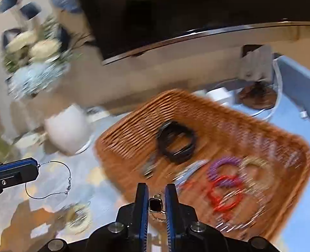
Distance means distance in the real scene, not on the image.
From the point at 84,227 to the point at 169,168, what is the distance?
0.166m

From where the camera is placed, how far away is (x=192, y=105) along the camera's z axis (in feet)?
1.137

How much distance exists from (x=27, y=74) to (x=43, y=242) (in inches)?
11.63

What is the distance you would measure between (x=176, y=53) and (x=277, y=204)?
0.378 meters

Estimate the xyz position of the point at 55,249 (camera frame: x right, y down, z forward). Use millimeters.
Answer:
(-40, 48, 59)

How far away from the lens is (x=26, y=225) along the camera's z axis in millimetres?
295

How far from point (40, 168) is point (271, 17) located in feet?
2.013

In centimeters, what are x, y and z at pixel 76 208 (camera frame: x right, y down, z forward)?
(-13.8, 14.1, 30.3)

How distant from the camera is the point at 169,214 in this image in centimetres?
8.9

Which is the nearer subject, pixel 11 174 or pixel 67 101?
pixel 11 174

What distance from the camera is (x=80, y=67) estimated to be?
43.7 cm

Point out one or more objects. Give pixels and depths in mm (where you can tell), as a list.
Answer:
- black stone [155, 205]: 122 mm
- cream bead bracelet [78, 218]

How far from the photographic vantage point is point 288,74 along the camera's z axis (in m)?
0.347

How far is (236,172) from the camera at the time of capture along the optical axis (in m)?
0.247

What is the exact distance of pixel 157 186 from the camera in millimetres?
274

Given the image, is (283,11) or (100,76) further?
(100,76)

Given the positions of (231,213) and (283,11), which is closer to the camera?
(231,213)

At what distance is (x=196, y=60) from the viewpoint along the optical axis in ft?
1.490
